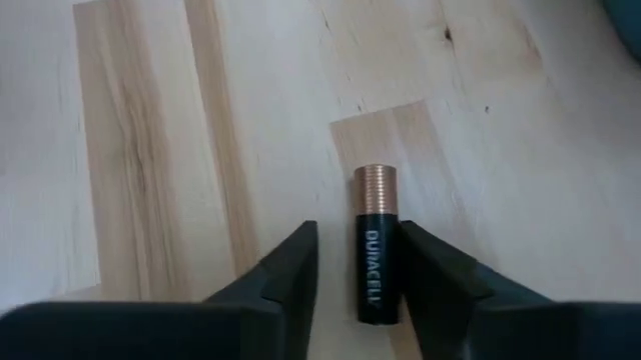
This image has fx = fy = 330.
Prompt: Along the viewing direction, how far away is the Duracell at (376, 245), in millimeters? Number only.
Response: 91

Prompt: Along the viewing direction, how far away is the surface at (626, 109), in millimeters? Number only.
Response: 112

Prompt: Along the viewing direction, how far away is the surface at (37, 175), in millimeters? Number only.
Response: 98

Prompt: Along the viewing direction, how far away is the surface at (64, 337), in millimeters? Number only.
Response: 37

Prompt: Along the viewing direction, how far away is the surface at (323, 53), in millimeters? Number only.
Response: 110

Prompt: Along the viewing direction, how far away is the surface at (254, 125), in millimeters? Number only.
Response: 104

